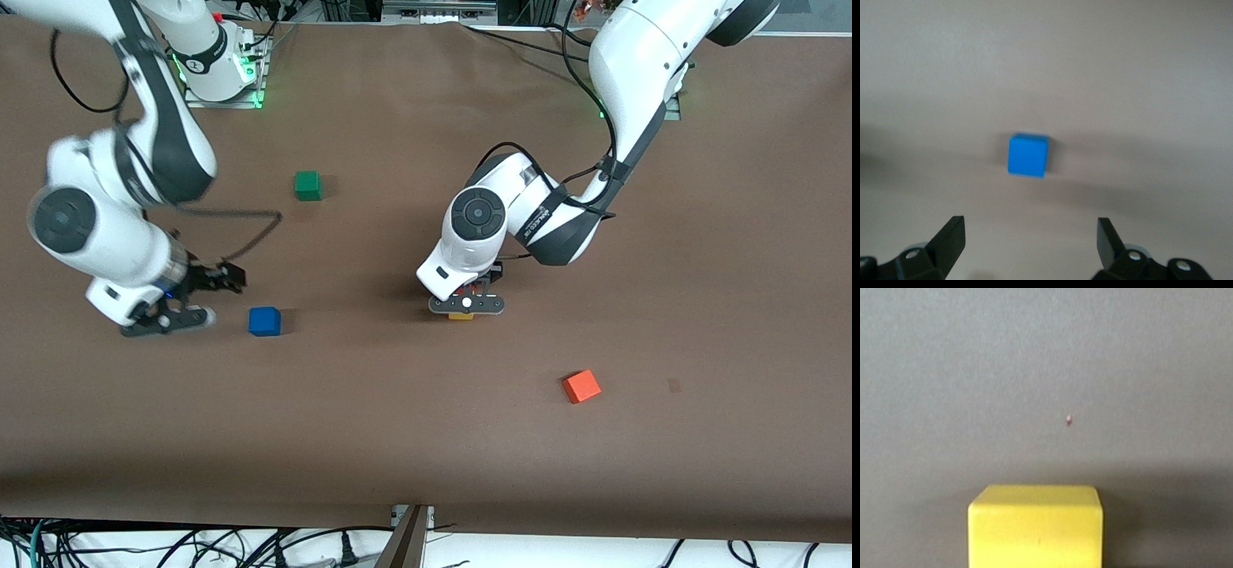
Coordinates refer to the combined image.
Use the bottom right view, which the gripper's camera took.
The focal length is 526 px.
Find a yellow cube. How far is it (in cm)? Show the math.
Pixel: (1034, 541)
Endpoints: (968, 544), (1102, 544)
Apparent span = 1102 − 968 = 134 px
Real span ≈ 4.7 cm
Depth = focal length × real span ÷ apparent span = 526 × 4.7 ÷ 134 = 18.4 cm
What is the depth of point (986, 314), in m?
0.216
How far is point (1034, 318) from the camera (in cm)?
21.7
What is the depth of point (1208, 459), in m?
0.231
